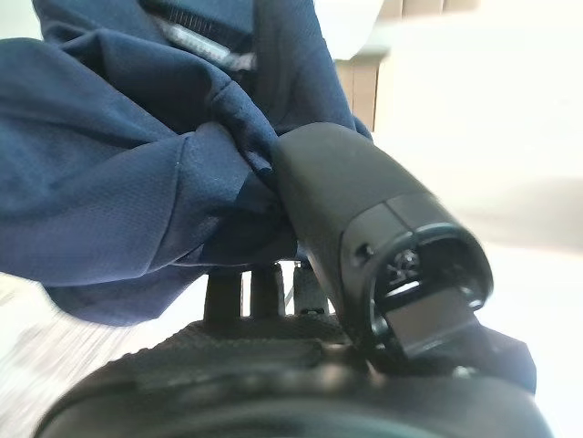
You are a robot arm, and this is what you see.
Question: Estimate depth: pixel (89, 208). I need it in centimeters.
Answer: 8.0

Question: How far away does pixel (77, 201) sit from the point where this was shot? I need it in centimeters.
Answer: 8.0

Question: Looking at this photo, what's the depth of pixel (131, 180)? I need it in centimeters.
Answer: 8.0

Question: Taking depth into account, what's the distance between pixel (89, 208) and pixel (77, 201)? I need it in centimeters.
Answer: 0.4

